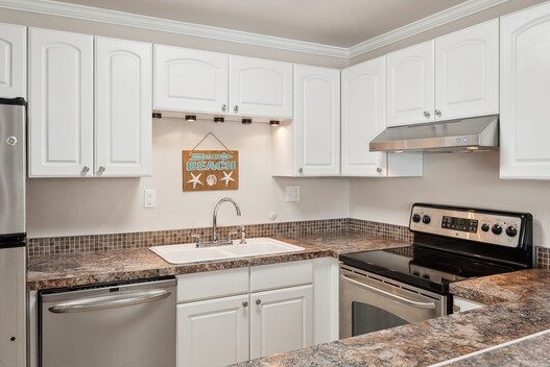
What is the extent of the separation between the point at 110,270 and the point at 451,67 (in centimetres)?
203

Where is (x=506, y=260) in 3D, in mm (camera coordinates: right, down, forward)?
(1199, 396, 2334)

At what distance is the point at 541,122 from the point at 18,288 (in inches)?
91.9

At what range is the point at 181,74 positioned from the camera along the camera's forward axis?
2636mm

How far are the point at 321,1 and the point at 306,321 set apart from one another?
1879 millimetres

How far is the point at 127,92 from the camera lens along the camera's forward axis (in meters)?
2.49

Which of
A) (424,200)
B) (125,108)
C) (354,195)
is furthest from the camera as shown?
(354,195)

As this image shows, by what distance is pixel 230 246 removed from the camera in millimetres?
2990

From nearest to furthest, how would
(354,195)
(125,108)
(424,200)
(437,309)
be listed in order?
(437,309) < (125,108) < (424,200) < (354,195)

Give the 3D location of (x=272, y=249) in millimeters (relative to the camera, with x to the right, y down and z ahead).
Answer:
(-13, 435, 2991)

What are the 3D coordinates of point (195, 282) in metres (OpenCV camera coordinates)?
(-0.42, 0.52, 2.40)

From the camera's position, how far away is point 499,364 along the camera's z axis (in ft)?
3.56

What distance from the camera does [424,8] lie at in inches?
106

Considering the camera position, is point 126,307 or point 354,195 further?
point 354,195

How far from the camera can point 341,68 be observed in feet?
11.8

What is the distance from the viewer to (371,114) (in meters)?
2.92

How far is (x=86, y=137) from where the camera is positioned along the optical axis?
7.84 feet

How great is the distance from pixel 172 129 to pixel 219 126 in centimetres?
33

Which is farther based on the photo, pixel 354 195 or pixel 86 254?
pixel 354 195

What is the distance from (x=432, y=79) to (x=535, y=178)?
31.2 inches

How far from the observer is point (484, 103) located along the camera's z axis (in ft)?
7.16

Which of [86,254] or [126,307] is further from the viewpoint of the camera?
[86,254]

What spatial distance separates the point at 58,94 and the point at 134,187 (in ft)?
2.44
